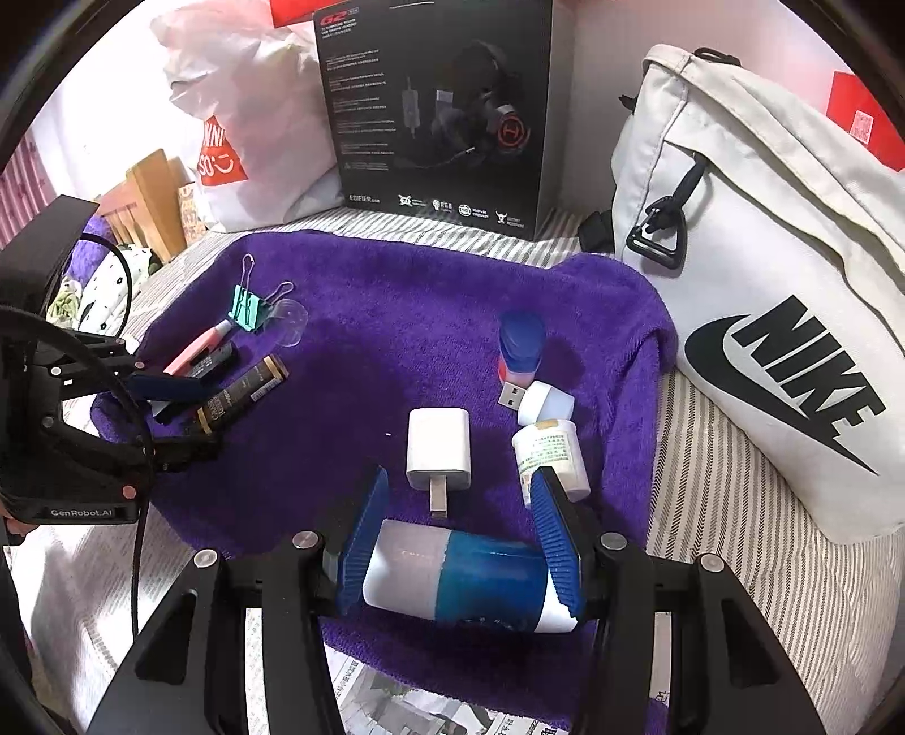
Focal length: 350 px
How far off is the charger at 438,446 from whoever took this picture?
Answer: 13.8 cm.
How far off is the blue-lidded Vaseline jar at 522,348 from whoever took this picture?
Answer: 15.9 cm.
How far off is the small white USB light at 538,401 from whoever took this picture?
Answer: 15.3 cm.
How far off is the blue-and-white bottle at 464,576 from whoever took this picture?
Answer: 10.0 cm.
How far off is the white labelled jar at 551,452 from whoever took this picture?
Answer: 13.4 cm.
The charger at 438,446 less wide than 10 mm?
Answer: Nope.
